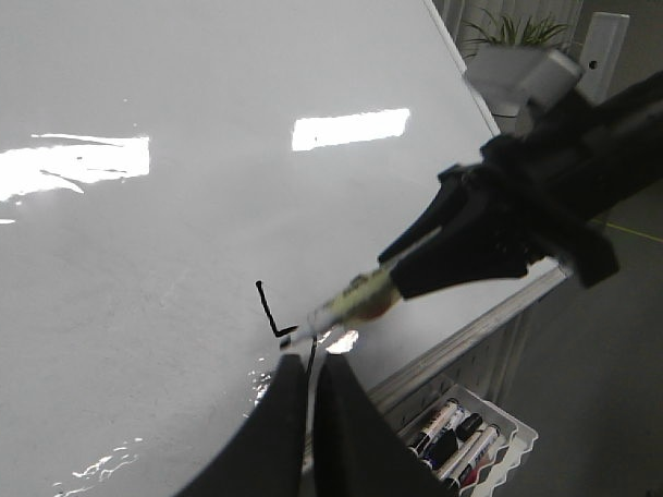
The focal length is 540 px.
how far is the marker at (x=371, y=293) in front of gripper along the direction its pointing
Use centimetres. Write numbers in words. Seventeen centimetres
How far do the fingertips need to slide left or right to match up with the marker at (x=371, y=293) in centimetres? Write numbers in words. Right three centimetres
